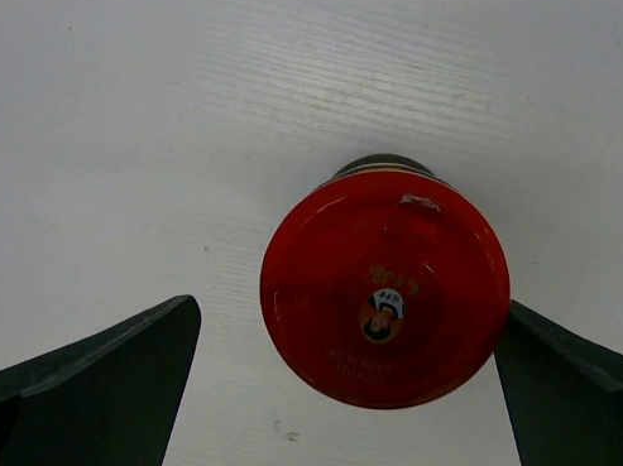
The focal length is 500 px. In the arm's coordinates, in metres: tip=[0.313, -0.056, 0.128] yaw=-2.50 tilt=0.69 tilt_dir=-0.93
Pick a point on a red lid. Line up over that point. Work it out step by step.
Red lid: pixel (384, 289)
Spot straight below the gripper: (344, 308)
Offset right in the image ≈ 0.011 m
Offset up in the image ≈ 0.012 m
Image right, in the arm's axes = (cos(yaw), sin(yaw)) = (cos(-2.50), sin(-2.50)) = (-0.801, -0.598)
Image up, in the arm's axes = (-sin(yaw), cos(yaw)) = (0.598, -0.801)
Move = offset right · image right + offset up · image up = 0.011 · (-0.801, -0.598) + 0.012 · (0.598, -0.801) = (-0.002, -0.016) m
Goal = tip + move = (0.313, -0.056) + (-0.002, -0.016) = (0.311, -0.072) m
Distance to move = √((-0.002)² + (-0.016)²) = 0.016 m
Lined up to begin with (within 0.02 m)? 0.016 < 0.02, so yes
